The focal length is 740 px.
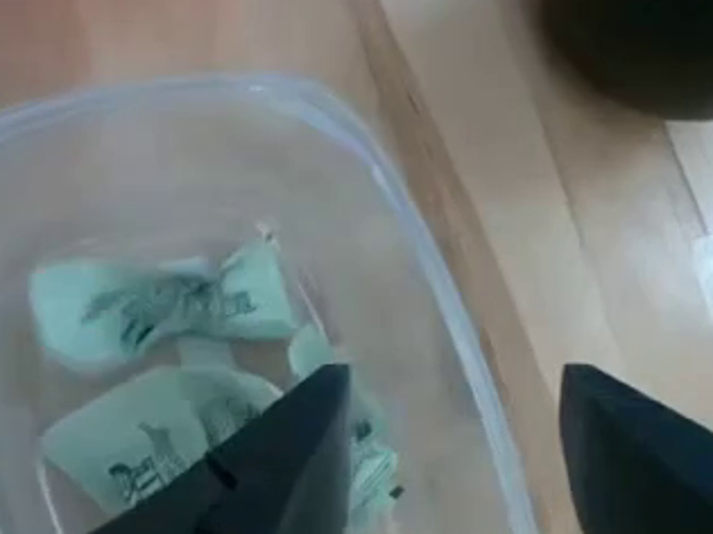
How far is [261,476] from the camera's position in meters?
0.072

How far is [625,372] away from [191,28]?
0.163 metres

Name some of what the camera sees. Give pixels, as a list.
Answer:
- clear plastic tub (170,360)

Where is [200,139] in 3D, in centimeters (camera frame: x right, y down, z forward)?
(-4.1, -3.3, 19.7)

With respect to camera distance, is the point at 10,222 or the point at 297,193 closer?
the point at 10,222

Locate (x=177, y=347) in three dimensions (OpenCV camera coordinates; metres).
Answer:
(-0.040, 0.018, 0.168)

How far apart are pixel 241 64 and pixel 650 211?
0.143 m

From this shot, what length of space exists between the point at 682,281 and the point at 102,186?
183 millimetres

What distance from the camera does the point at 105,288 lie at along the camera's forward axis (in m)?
0.165

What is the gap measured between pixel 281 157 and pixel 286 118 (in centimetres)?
1.2

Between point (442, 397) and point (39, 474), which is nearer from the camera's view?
point (39, 474)

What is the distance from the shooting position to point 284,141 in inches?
8.09

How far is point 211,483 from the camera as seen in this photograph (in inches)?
2.79

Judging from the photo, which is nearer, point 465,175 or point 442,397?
point 442,397

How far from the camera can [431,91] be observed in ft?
0.747

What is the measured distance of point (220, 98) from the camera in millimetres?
202

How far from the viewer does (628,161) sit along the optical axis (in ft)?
0.819

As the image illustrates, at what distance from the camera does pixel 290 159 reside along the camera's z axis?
8.06 inches
